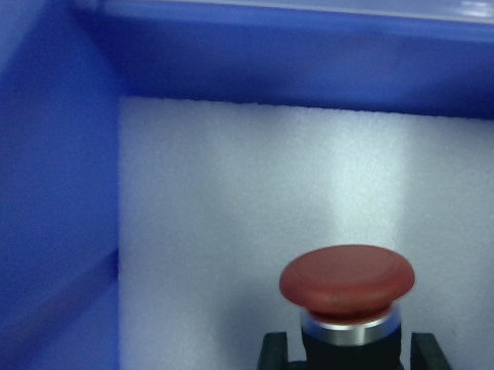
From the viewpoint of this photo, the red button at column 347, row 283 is 13.9 centimetres away.
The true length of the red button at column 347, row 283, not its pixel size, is 4.0 centimetres.
